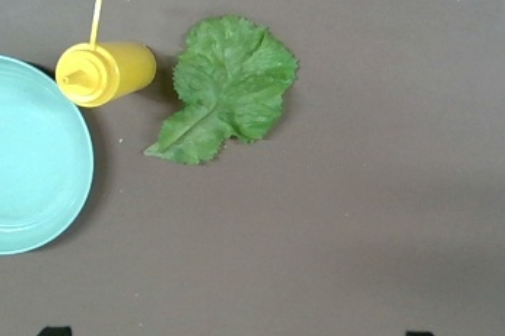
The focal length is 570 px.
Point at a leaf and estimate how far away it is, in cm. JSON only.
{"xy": [229, 88], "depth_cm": 54.5}
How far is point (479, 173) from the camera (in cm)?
56.8
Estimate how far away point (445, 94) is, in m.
0.557
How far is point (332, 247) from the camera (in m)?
0.581
